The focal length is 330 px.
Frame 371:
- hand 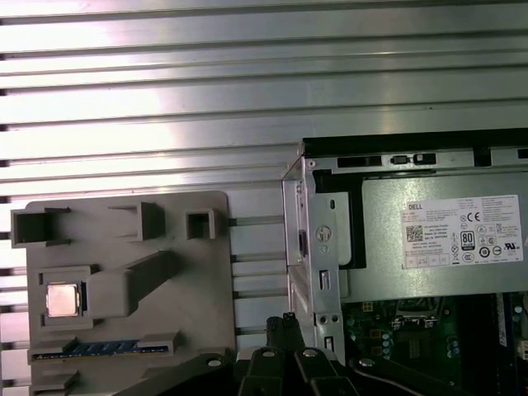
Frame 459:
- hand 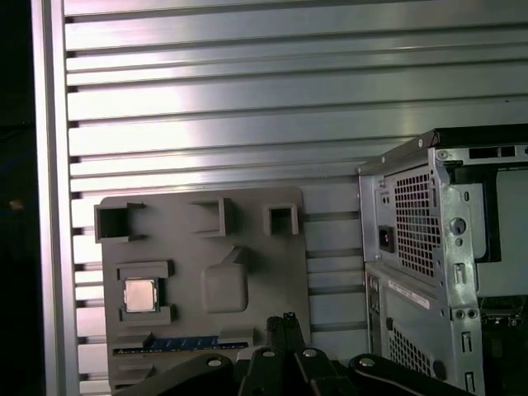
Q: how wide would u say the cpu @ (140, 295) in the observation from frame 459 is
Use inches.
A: 1.4 inches.
